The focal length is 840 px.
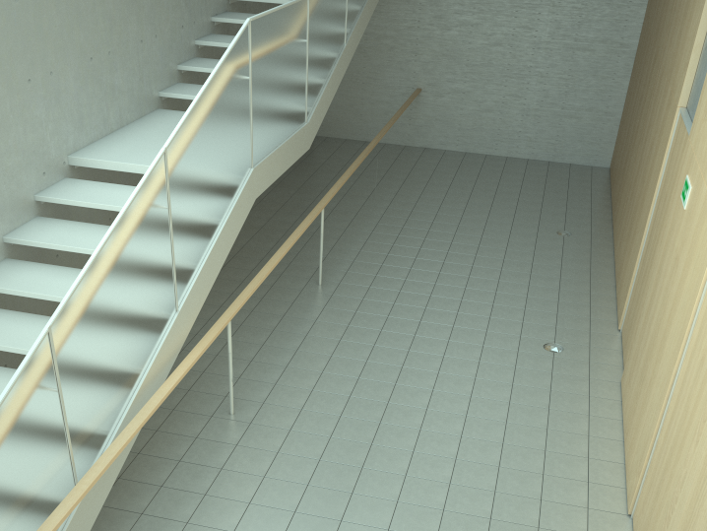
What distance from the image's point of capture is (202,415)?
6.50 metres

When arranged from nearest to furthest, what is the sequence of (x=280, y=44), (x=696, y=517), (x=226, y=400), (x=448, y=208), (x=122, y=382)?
(x=696, y=517)
(x=122, y=382)
(x=226, y=400)
(x=280, y=44)
(x=448, y=208)

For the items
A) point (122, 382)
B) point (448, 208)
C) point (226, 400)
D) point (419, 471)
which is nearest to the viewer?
point (122, 382)

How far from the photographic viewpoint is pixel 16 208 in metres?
6.41

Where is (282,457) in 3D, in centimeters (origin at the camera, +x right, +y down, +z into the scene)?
(-52, 138, 601)

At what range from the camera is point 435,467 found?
6.00 metres

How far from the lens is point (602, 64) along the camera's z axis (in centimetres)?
1326

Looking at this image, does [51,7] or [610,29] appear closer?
[51,7]

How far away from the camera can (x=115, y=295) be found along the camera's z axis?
4700 millimetres

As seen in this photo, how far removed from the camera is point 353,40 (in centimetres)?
955

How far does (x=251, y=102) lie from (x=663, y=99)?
167 inches

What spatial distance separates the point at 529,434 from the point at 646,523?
60.2 inches

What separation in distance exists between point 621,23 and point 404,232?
16.1 feet

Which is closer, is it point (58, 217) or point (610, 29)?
point (58, 217)

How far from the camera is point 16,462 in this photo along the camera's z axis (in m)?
3.81

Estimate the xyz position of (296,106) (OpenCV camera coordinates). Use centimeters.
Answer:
(-50, -132, 783)

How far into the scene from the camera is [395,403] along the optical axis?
682cm

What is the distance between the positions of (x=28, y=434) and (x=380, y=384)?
3.67 meters

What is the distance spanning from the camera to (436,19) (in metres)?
13.6

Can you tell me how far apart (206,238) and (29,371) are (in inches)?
88.7

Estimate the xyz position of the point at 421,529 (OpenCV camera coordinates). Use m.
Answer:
(0.46, 1.71, 5.32)

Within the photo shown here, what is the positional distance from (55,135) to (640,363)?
485 cm

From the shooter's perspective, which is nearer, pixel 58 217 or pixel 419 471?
pixel 419 471
